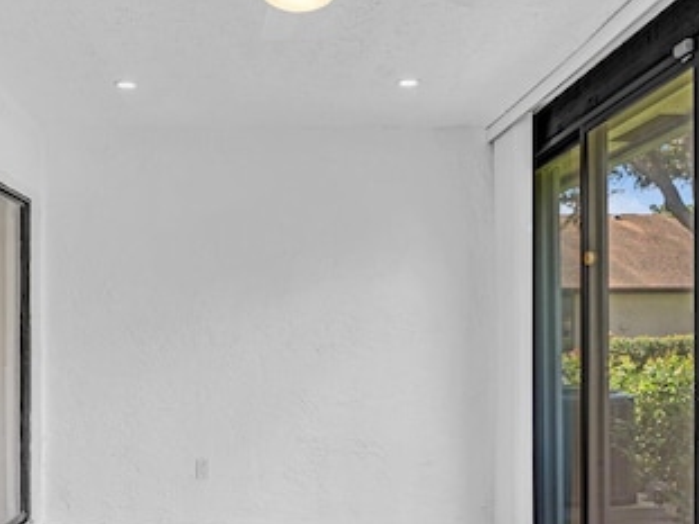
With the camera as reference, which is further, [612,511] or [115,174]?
[115,174]

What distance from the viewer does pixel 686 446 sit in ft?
10.4

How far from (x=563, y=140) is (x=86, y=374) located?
3.12 m

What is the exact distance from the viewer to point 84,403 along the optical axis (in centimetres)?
493

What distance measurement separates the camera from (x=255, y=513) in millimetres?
4957

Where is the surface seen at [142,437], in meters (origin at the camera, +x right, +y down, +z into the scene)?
(-1.33, 1.12, 4.94)

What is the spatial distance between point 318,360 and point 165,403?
101 cm

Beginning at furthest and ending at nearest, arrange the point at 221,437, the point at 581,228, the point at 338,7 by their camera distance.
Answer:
the point at 221,437 > the point at 581,228 > the point at 338,7

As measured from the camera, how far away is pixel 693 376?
122 inches

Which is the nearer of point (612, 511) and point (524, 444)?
point (612, 511)

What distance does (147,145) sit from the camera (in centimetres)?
518

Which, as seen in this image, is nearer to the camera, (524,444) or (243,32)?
(243,32)

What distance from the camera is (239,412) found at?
5004mm

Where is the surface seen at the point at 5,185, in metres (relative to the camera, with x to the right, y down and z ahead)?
(-1.94, -0.43, 4.43)

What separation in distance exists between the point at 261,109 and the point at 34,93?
1268 millimetres

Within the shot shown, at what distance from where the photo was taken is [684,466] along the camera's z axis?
3171 mm

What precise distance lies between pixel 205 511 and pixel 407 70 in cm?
288

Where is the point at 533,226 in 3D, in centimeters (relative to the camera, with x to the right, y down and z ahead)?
(105, -19, 486)

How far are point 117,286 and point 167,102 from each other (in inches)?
48.2

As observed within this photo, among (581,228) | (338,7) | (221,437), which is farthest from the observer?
(221,437)

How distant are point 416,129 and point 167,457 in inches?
103

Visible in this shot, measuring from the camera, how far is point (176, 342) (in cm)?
502

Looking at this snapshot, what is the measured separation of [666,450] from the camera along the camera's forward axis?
332cm
